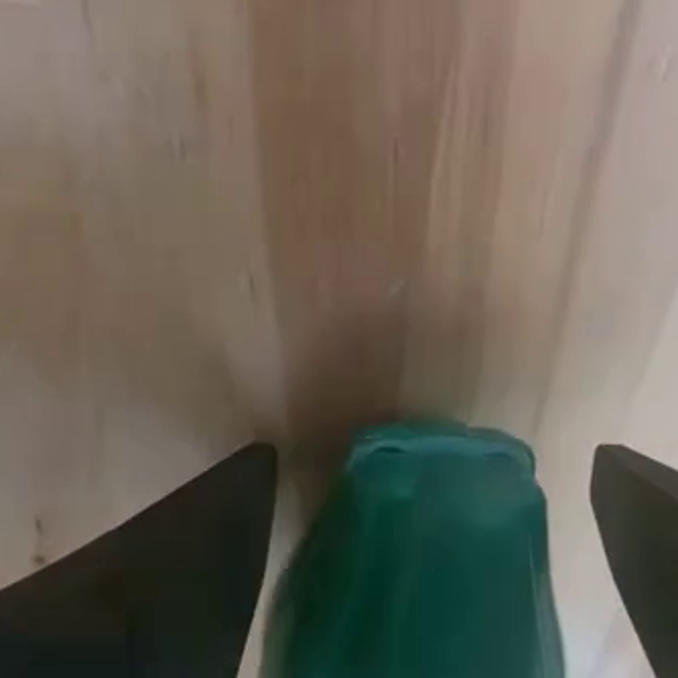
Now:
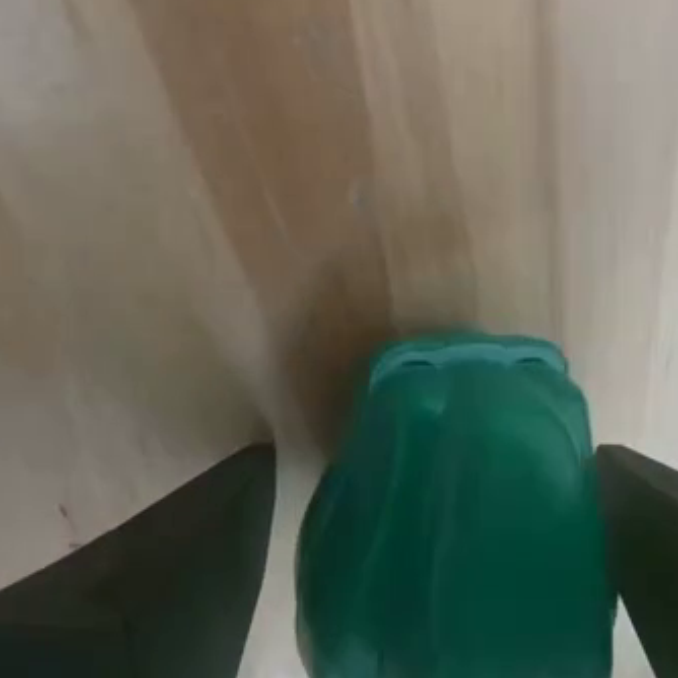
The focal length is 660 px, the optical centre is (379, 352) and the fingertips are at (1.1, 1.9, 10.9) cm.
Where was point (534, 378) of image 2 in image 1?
[499, 471]
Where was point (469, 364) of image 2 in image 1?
[439, 455]
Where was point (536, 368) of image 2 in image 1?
[502, 462]
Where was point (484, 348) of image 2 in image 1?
[456, 441]
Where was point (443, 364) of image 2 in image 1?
[415, 453]
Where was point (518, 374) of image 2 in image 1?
[484, 467]
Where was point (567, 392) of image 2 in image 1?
[528, 487]
